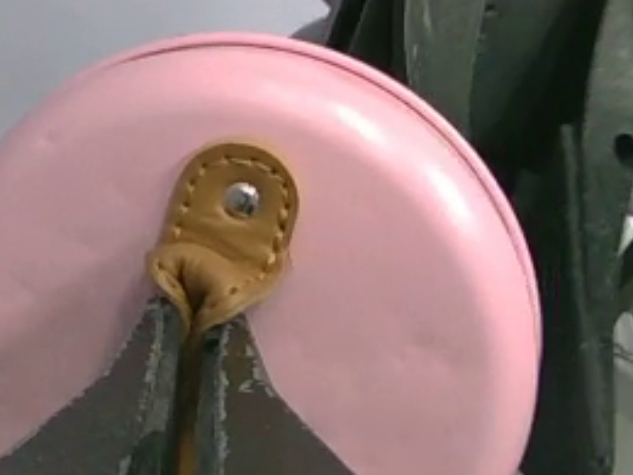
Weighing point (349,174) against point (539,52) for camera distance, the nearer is point (349,174).
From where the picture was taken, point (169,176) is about 14.9 cm away.
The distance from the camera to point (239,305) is 14.0 cm.
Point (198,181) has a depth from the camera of 14.6 cm.
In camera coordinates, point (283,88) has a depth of 15.0 cm.
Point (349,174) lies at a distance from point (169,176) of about 2.8 cm.
